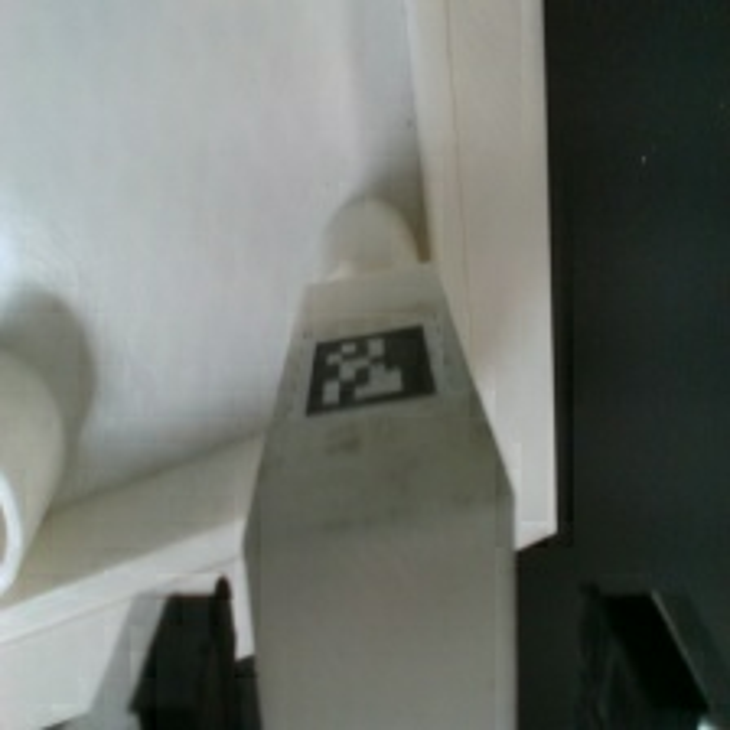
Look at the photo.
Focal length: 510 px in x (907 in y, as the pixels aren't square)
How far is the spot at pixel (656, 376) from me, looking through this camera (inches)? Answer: 6.9 in.
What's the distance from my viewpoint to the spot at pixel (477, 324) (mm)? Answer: 135 mm.
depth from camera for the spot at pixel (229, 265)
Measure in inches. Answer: 6.1 in.
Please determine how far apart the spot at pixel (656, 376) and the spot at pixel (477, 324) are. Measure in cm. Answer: 8.1 cm.
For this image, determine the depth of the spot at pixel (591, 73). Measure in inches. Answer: 5.9 in.
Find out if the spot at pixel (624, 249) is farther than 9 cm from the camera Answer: Yes.
